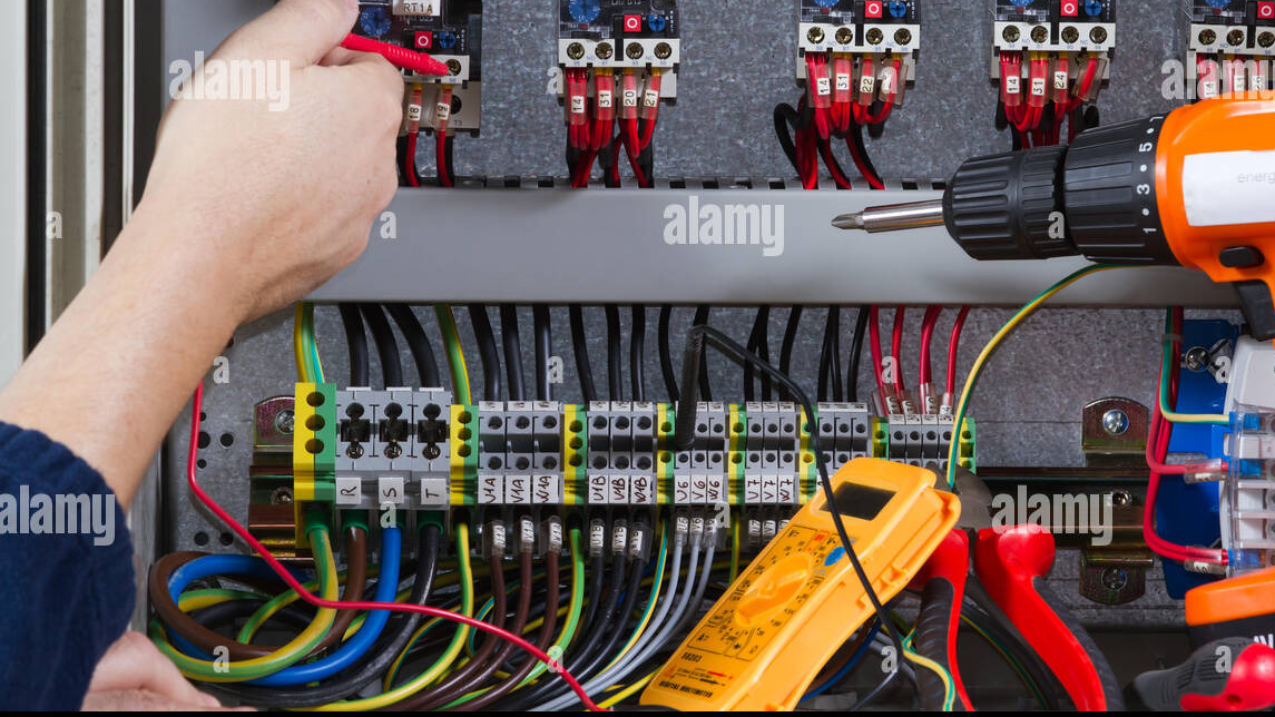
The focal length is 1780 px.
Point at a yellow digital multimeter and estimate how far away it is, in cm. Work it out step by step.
Location: (808, 592)
Opposite edges: (675, 708), (932, 477)
Size in the image = √((932 − 675)² + (708 − 477)²) = 346 px
Real size ≈ 11.1 cm
Distance from the camera = focal length × real size ÷ size in the image = 1780 × 11.1 ÷ 346 = 57.1 cm
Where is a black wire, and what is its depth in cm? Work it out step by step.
Location: (812, 420)
Opposite edges: (694, 327), (916, 700)
Size in the image = √((916 − 694)² + (700 − 327)²) = 434 px
Real size ≈ 15.2 cm
Distance from the camera = focal length × real size ÷ size in the image = 1780 × 15.2 ÷ 434 = 62.3 cm
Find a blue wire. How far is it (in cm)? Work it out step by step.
Location: (314, 666)
Opposite edges: (173, 599), (386, 614)
Size in the image = √((386 − 173)² + (614 − 599)²) = 214 px
Real size ≈ 7.6 cm
Distance from the camera = focal length × real size ÷ size in the image = 1780 × 7.6 ÷ 214 = 63.2 cm
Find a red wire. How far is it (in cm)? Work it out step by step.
Location: (360, 605)
Opposite edges: (186, 472), (599, 709)
Size in the image = √((599 − 186)² + (709 − 472)²) = 476 px
Real size ≈ 16.7 cm
Distance from the camera = focal length × real size ÷ size in the image = 1780 × 16.7 ÷ 476 = 62.4 cm
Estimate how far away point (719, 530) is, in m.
0.65
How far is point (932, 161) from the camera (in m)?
0.72
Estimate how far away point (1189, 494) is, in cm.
67.8
